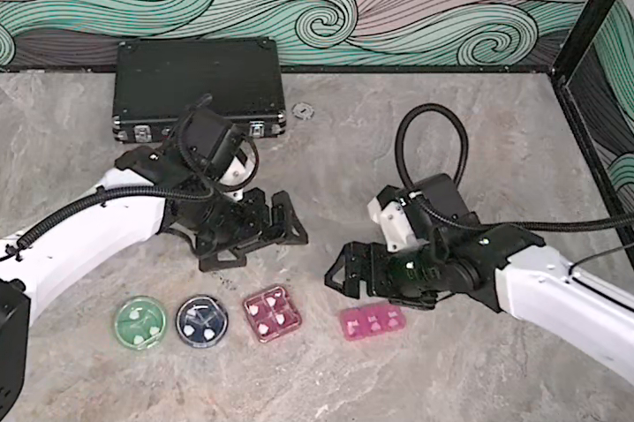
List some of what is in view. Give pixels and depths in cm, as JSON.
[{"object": "round green pillbox", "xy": [140, 321], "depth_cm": 90.3}, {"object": "dark pink square pillbox", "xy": [271, 312], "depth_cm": 91.1}, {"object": "round dark blue pillbox", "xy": [200, 321], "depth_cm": 90.4}, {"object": "black hard carrying case", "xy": [234, 83], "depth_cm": 115.4}]
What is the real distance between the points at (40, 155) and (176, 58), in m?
0.302
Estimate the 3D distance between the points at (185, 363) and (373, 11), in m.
0.698
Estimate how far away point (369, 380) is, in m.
0.861
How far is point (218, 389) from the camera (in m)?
0.856
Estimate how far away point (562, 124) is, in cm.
116.2
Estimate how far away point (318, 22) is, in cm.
120.9
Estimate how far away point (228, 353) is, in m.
0.888
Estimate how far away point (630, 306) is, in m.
0.513
